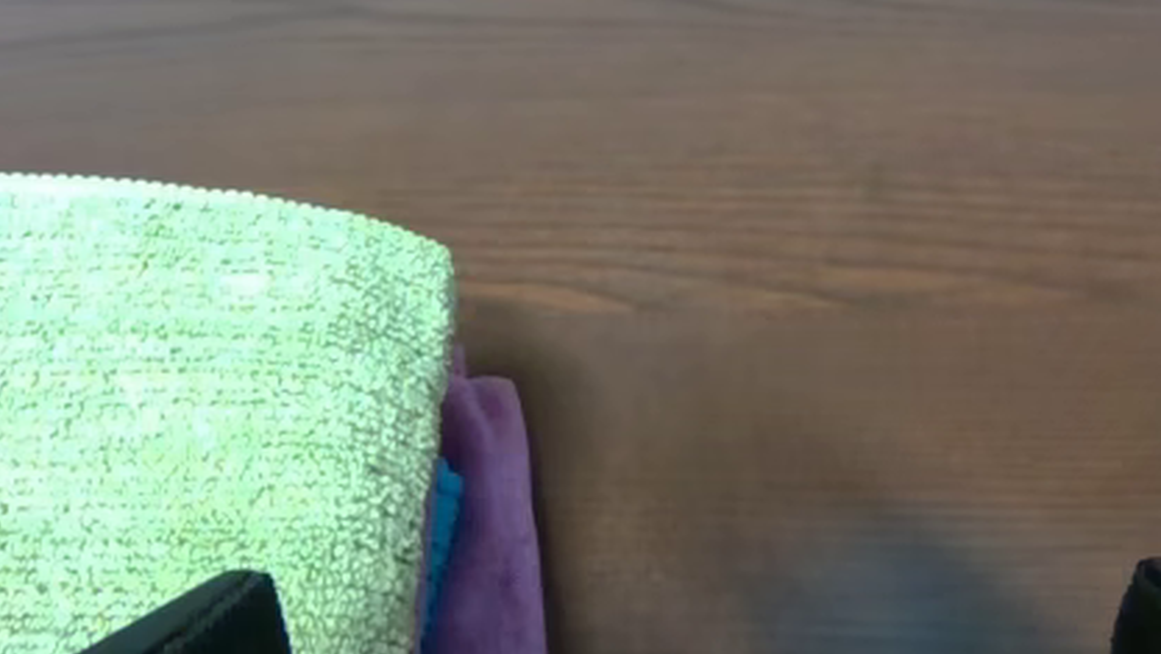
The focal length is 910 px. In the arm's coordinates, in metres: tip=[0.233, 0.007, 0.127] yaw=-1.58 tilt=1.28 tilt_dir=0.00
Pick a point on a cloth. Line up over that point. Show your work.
Cloth: at (68, 455)
Where the gripper would land: below the picture
Error right in the picture ~ -0.107 m
Error up in the picture ~ 0.047 m
Picture right, in the arm's axes = (cos(yaw), sin(yaw)) = (cos(-1.58), sin(-1.58)) = (-0.009, -1.000)
Picture up, in the arm's axes = (-sin(yaw), cos(yaw)) = (1.000, -0.009)
Move = error right * picture right + error up * picture up = -0.107 * (-0.009, -1.000) + 0.047 * (1.000, -0.009) = (0.048, 0.107) m
Target = tip + move = (0.233, 0.007) + (0.048, 0.107) = (0.281, 0.114) m
Distance to move = sqrt(0.048**2 + 0.107**2) = 0.117 m
Lined up before moving (within 0.02 m)? 0.117 >= 0.02, so no
